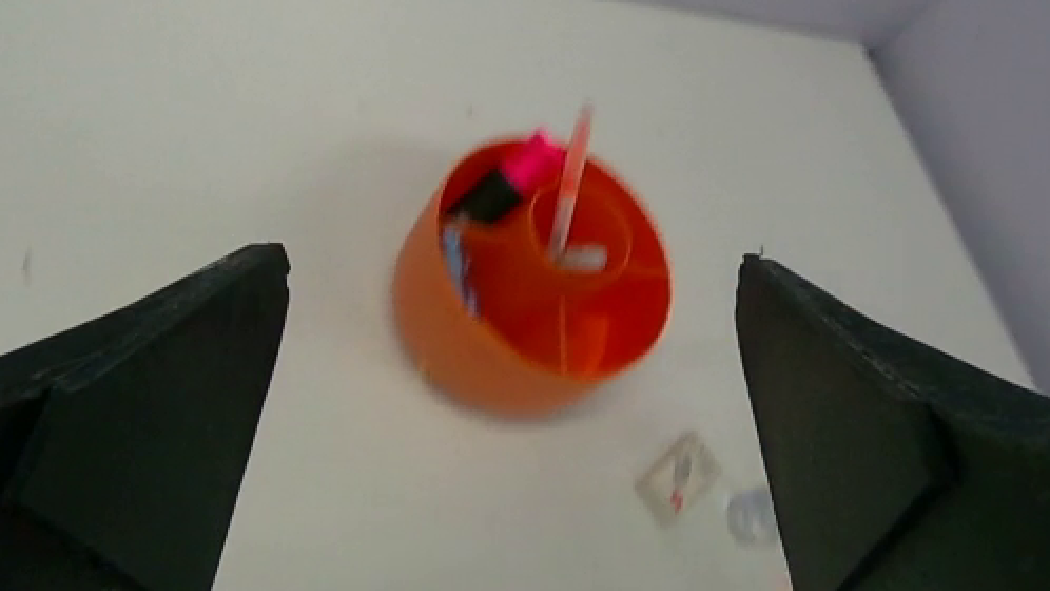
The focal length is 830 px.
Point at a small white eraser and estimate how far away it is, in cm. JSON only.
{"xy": [688, 469], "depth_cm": 51.6}
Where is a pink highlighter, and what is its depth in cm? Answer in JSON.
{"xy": [536, 163], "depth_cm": 47.4}
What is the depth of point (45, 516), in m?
0.077
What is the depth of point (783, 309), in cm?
12.1
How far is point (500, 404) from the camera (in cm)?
46.2
